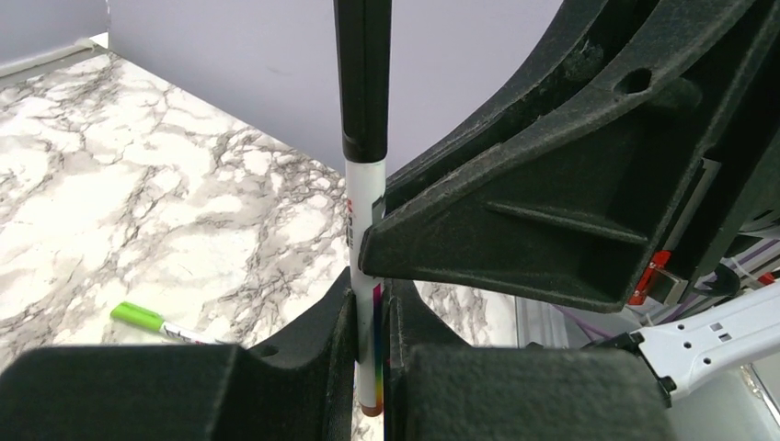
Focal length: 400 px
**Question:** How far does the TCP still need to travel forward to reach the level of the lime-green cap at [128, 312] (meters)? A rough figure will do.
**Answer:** 0.08

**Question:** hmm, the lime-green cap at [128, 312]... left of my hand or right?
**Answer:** left

